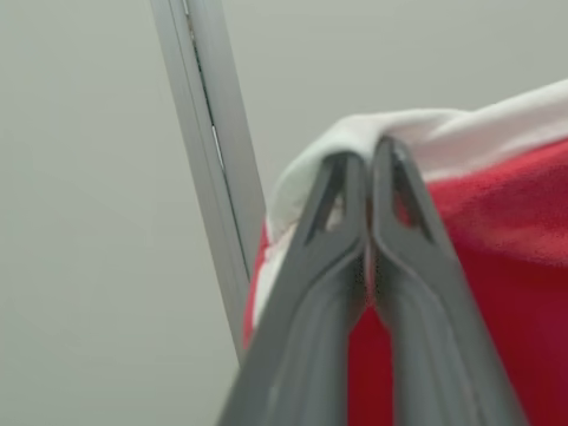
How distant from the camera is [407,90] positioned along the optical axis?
67.2 cm

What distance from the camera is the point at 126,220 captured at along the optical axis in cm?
63.4

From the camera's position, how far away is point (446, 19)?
2.184 feet

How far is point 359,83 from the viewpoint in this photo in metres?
0.658

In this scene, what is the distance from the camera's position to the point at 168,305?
2.168ft

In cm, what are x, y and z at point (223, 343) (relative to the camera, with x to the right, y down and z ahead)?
(-6.4, 14.2, 68.4)

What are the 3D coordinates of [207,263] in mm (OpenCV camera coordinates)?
(-82, 53, 663)

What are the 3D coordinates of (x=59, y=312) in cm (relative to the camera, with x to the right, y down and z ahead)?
(-22.1, 9.6, 63.5)

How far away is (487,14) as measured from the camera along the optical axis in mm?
677

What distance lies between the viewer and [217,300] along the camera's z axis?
67.5 cm

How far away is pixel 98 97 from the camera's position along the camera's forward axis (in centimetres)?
60.5

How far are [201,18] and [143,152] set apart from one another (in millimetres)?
154

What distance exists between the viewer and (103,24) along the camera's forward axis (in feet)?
1.943

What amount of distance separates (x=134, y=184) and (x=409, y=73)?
1.096 feet

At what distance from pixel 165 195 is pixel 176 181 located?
0.018m

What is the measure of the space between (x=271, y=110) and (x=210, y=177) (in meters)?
0.098

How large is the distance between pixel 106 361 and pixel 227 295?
134 mm

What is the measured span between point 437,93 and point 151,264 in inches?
14.91
